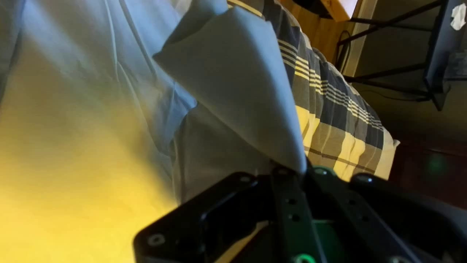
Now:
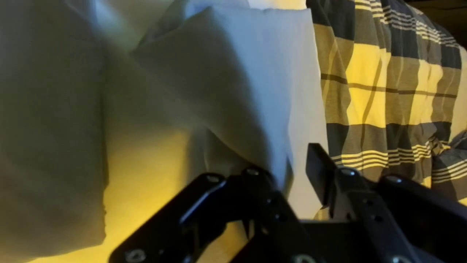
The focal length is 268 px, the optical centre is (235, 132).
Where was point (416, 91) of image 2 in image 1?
[338, 158]
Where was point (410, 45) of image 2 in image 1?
[340, 118]
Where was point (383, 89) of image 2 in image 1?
[308, 148]
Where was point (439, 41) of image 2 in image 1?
[367, 121]
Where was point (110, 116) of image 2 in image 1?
[7, 101]
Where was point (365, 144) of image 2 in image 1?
hidden
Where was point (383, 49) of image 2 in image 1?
[313, 115]
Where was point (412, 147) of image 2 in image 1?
hidden
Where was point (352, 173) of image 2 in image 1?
on the gripper
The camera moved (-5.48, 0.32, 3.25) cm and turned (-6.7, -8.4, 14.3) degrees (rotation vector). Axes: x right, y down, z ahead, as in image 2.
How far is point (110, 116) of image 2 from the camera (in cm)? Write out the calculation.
In image 1: (7, 101)
Lens distortion: small
With the camera's turn undone = (7, 101) rotated by (6.7, 8.4, -14.3) degrees = (62, 122)
Shift in x = 62 - 110 = -48 px
Pixels from centre = 62 - 235 = -173 px
Depth = (focal length * move right - pixels from centre * move ahead) / shift = (268 * (-5.48) - (-173) * 3.25) / (-48) = (-1468.64 - (-562.25)) / (-48) = -906.39 / (-48) = 18.9 cm
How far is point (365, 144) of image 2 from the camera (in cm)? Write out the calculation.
In image 1: hidden, so can't triangulate
Depth by eye ≈ 56.2 cm
